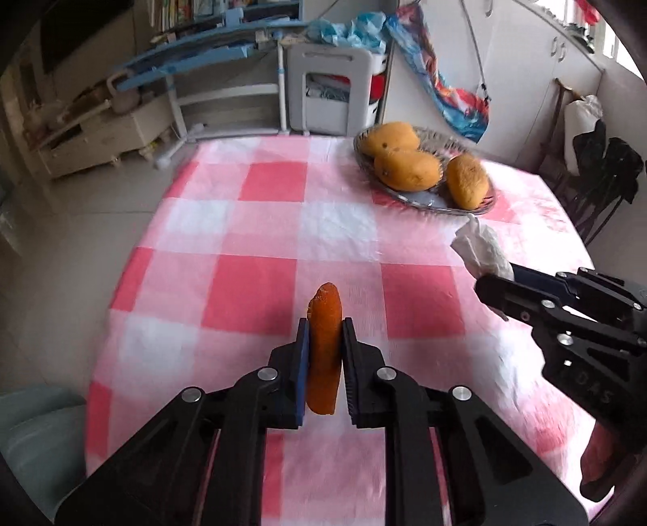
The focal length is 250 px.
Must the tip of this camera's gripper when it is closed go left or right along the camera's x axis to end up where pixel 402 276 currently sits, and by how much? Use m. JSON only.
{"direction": "right", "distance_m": 0.055}

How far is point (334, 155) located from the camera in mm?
234

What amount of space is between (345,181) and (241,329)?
151mm

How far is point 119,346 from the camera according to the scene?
118 mm

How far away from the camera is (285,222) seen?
0.184 metres

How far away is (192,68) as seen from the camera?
537mm

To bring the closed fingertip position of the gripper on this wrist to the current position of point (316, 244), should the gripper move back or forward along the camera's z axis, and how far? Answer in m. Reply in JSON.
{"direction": "forward", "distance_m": 0.043}

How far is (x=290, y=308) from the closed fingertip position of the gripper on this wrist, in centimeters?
2.5

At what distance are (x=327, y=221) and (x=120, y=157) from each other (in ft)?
5.411

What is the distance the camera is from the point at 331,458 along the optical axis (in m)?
0.098

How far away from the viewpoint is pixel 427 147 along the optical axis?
0.768 ft

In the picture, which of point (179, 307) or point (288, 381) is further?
point (179, 307)

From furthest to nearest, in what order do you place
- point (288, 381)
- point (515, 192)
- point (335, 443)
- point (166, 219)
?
point (515, 192)
point (166, 219)
point (335, 443)
point (288, 381)

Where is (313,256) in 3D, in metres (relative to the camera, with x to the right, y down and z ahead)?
(-0.006, -0.005, 0.168)

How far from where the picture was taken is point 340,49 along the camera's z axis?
2.176 ft

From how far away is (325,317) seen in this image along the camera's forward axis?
0.116 m

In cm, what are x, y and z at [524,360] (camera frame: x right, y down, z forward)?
(14.5, 6.9, 12.4)

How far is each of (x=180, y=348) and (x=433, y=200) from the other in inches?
8.79

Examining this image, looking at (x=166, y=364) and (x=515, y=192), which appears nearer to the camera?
(x=166, y=364)

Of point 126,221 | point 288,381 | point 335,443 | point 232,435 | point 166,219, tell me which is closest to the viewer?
point 232,435

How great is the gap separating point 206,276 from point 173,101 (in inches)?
51.80

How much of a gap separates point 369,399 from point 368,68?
99.6cm

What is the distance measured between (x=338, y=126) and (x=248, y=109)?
542 mm

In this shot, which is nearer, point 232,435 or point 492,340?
point 232,435

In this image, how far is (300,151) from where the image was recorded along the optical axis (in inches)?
9.36

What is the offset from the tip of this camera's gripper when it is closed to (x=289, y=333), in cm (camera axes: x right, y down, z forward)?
(-1.8, 0.5, 0.7)

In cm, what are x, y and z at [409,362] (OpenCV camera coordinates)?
(5.0, 5.7, 12.9)
